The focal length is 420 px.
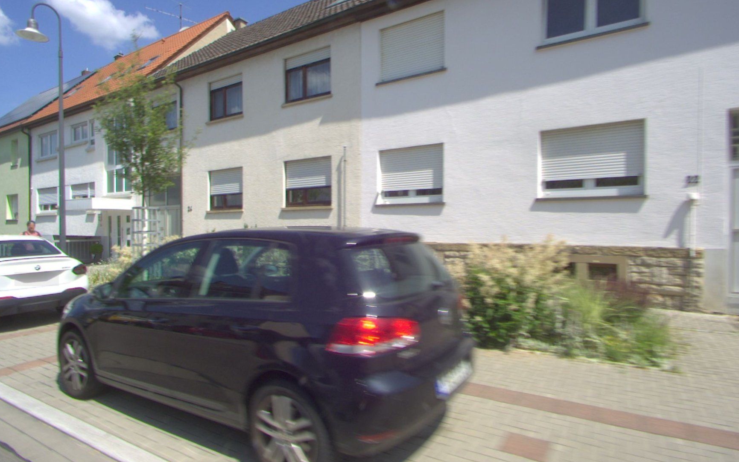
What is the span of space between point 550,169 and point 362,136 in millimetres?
4632

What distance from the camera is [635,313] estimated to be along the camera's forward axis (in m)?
5.28

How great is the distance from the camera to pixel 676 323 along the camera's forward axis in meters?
6.39

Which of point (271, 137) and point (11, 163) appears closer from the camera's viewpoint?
point (271, 137)

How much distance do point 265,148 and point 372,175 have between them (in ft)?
13.1

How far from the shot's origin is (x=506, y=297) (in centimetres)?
534

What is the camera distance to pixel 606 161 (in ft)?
25.9

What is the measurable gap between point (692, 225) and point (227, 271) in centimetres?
762

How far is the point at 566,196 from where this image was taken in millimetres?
8337

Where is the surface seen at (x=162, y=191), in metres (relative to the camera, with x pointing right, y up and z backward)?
(-3.32, 0.61, -6.68)

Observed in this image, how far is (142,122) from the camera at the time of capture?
6562 millimetres

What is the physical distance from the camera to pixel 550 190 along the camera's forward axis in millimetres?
8508

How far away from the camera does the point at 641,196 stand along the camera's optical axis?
7.52m

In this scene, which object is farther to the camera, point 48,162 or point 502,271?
point 48,162

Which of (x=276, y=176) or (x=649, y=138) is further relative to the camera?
(x=276, y=176)

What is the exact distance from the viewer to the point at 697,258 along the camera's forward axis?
705 cm

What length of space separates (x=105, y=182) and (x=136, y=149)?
13.8 m

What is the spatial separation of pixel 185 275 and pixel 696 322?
289 inches

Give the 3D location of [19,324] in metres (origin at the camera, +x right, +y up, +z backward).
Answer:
(-5.59, -1.43, -6.64)

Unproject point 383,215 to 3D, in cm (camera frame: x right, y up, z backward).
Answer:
(33, 36, -1045)

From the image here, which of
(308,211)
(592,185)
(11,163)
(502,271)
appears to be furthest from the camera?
(11,163)

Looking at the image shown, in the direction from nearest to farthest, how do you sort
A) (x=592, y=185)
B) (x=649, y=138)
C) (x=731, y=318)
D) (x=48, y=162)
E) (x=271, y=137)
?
1. (x=731, y=318)
2. (x=649, y=138)
3. (x=592, y=185)
4. (x=271, y=137)
5. (x=48, y=162)

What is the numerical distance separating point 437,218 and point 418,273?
6.36 meters
